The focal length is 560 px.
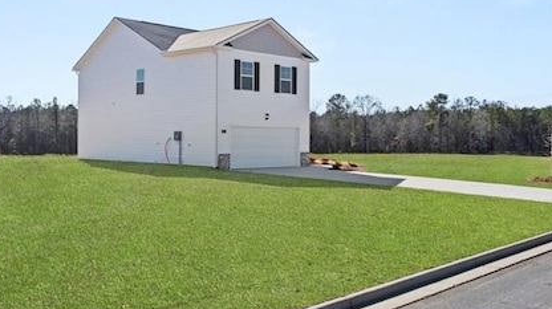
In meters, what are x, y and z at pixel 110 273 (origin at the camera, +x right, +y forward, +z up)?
(-1.74, 5.94, -1.26)

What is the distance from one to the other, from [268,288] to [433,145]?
49.1 m

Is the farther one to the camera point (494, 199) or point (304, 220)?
point (494, 199)

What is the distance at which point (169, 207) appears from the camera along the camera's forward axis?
32.7 ft

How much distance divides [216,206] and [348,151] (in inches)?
1579

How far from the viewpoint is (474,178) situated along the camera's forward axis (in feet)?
64.6

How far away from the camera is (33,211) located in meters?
8.99

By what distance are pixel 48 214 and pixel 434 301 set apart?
238 inches

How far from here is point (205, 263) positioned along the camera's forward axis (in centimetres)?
653

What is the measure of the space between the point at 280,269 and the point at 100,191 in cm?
628

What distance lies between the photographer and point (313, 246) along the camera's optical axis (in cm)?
761

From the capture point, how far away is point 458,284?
6467 mm

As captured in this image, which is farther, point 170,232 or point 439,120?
point 439,120

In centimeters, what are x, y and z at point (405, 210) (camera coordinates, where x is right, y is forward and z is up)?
(252, 1083, -108)

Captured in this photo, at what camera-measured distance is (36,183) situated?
12.4 meters

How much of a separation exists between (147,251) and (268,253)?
4.91ft

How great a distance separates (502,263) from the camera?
754 centimetres

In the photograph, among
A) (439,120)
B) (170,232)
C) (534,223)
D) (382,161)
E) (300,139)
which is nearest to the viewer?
(170,232)

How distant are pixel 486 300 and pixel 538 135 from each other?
54207 mm

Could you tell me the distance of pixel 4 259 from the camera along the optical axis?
626 cm

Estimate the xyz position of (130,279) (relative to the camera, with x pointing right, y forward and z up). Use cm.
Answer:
(-150, 580, -128)

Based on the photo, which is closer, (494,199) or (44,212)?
(44,212)

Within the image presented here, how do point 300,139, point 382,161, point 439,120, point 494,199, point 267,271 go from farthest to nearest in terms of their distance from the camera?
point 439,120 → point 382,161 → point 300,139 → point 494,199 → point 267,271
